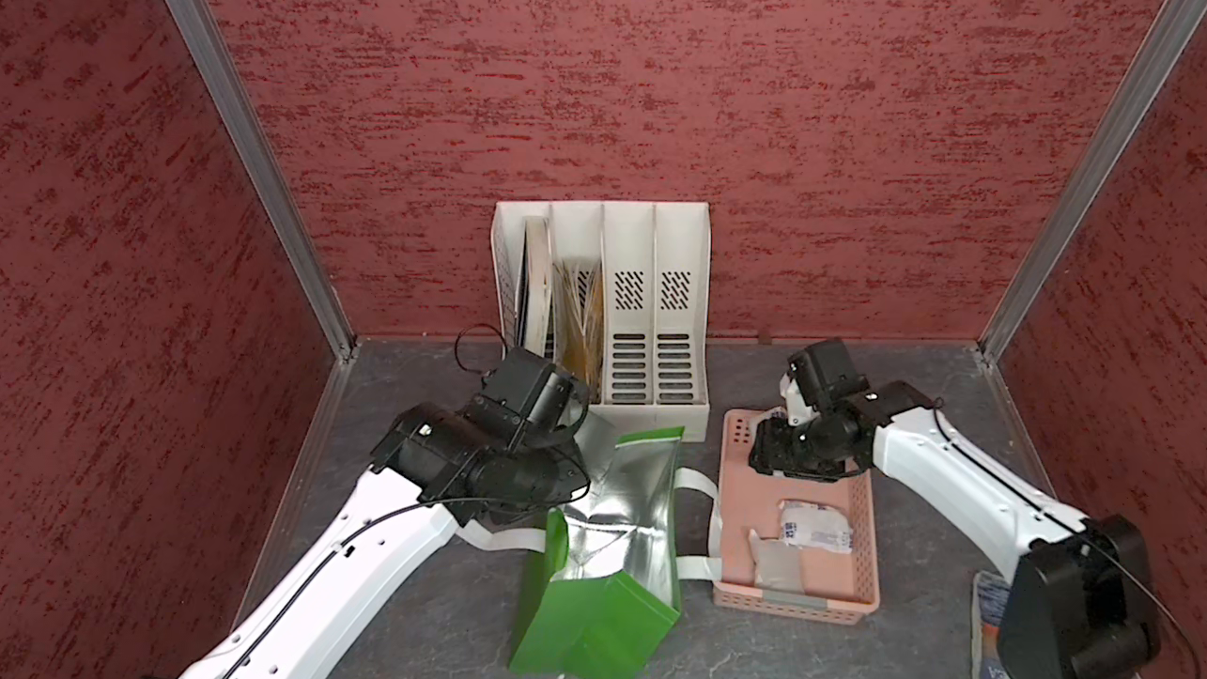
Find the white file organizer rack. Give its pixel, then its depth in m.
(603, 300), 1.045 m
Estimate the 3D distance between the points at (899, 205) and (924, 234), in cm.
8.2
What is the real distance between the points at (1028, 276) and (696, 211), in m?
0.564
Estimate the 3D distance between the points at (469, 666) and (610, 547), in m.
0.240
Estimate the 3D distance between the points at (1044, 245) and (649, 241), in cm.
62.5
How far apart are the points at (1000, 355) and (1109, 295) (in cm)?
28.9
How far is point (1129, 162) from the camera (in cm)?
94.0
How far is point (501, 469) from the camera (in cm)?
49.8
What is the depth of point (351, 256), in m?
1.131
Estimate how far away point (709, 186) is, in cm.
102.8
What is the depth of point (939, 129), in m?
0.956
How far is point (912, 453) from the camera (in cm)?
59.9
